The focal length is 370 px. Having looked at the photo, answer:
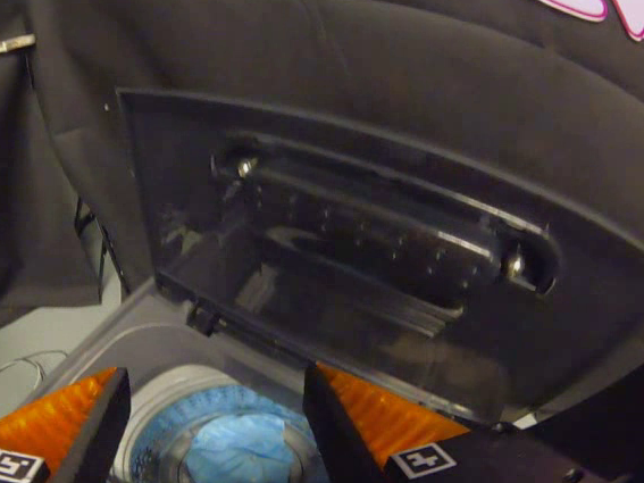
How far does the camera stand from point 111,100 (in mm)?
604

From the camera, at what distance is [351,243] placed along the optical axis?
20.7 cm

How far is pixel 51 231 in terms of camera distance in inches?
31.94

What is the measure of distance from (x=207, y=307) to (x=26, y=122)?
0.711 m

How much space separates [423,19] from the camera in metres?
0.359

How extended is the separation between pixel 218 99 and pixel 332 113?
0.353m

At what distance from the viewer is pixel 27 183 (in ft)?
2.228

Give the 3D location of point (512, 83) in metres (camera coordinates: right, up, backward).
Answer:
(0.248, 0.206, -0.370)

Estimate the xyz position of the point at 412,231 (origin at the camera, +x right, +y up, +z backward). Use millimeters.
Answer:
(45, 5, -180)

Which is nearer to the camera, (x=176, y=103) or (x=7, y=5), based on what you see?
(x=176, y=103)

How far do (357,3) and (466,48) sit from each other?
0.475ft

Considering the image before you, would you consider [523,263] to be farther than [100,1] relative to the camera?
No

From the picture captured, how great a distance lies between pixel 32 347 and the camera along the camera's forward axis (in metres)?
0.798

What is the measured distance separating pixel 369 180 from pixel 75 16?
71.9 centimetres

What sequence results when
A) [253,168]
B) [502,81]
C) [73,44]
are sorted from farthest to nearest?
[73,44] → [502,81] → [253,168]

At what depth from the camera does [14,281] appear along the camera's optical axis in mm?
803

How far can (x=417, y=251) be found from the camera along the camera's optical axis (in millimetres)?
188

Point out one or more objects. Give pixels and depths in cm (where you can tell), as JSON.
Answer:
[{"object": "drum", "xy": [225, 468]}, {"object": "washing machine lid", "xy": [378, 258], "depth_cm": 20.7}, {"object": "top-loading washing machine", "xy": [162, 349], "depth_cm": 34.0}]
